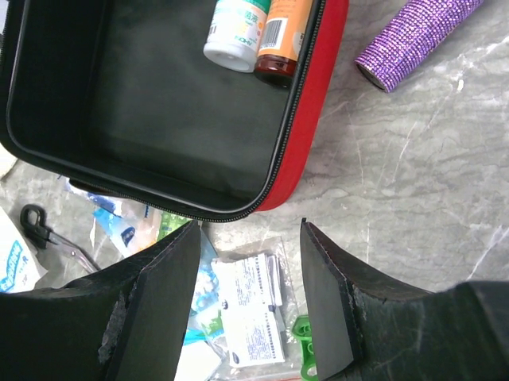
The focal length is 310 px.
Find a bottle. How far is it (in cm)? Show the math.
Location: (234, 39)
Edges: (211, 25), (260, 37)
Span in the image = √((260 - 211)² + (37 - 25)²) = 50 px
Real span ≈ 4.0 cm
Distance = focal length · real span / span in the image = 310 · 4.0 / 50 = 24.8 cm
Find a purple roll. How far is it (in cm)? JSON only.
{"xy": [423, 23], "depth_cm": 21.0}
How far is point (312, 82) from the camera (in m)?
0.202
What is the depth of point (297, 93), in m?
0.185
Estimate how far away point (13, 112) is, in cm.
26.6
